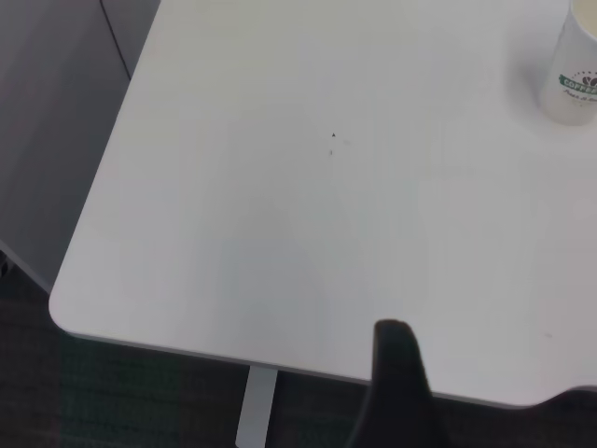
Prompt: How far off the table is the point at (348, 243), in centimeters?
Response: 0.0 centimeters

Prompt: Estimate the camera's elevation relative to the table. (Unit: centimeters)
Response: 46.7 centimeters

